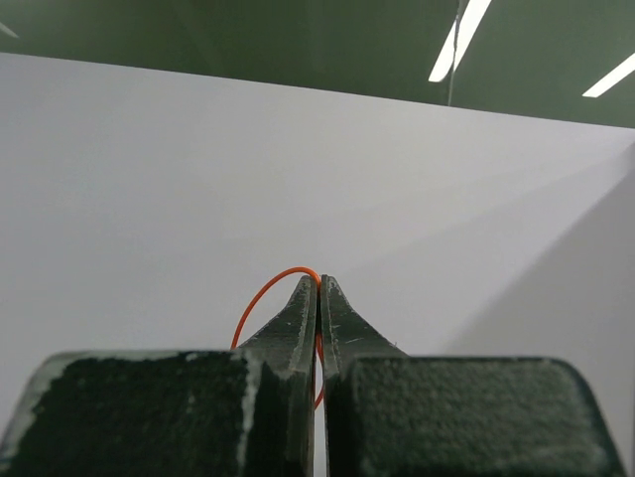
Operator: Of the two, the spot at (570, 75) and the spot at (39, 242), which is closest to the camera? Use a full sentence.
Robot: In this photo, of the spot at (570, 75) and the spot at (39, 242), the one closer to the camera is the spot at (39, 242).
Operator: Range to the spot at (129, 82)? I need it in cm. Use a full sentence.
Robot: The distance from the camera to the spot at (129, 82) is 52.4 centimetres.
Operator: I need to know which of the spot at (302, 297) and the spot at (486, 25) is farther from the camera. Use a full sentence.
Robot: As for the spot at (302, 297) and the spot at (486, 25), the farther away is the spot at (486, 25).
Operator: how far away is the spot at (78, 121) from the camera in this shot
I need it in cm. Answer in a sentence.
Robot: The camera's distance to the spot at (78, 121) comes out to 51.5 centimetres.
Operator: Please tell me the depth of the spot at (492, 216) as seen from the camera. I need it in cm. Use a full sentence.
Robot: The spot at (492, 216) lies at roughly 47.0 centimetres from the camera.
